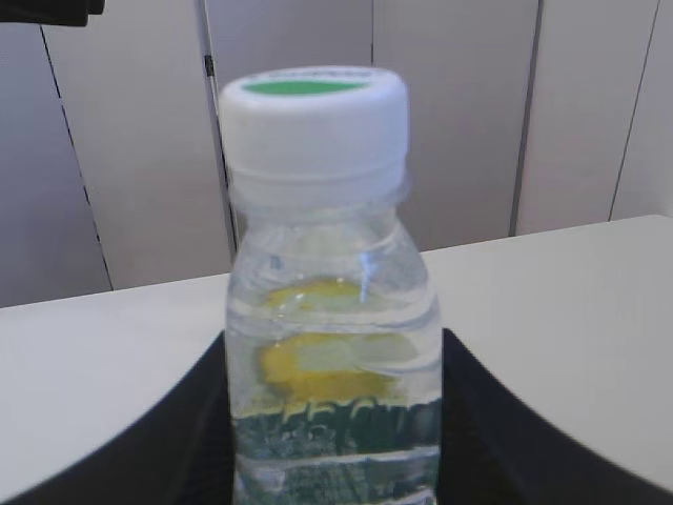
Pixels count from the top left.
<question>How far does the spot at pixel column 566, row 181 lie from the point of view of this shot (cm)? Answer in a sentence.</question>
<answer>Along the camera's viewing axis, the spot at pixel column 566, row 181 is 127.4 cm out.</answer>
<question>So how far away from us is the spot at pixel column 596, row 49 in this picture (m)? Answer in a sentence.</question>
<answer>The spot at pixel column 596, row 49 has a depth from the camera of 1.113 m.</answer>
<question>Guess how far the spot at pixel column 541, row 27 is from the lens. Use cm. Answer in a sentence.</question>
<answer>The spot at pixel column 541, row 27 appears at a camera distance of 126.8 cm.</answer>
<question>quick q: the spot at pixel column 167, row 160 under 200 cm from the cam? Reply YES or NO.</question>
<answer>YES</answer>
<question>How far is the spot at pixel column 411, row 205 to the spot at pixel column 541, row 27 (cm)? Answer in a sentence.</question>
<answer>The direct distance between the spot at pixel column 411, row 205 and the spot at pixel column 541, row 27 works out to 54.2 cm.</answer>
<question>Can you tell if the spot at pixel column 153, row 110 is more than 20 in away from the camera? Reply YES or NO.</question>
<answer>YES</answer>
